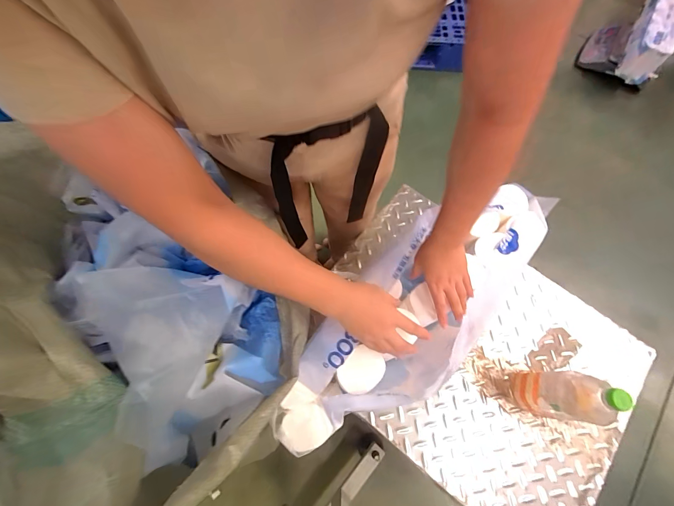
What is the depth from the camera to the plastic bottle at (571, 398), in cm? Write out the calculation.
Opposite edges: (507, 386), (633, 406)
Actual span across the line of sight ≈ 21.8 cm
Span in the image = √((633 − 507)² + (406 − 386)²) = 128 px
Focal length ≈ 320 px
Depth = focal length × actual span ÷ span in the image = 320 × 21.8 ÷ 128 = 54.5 cm
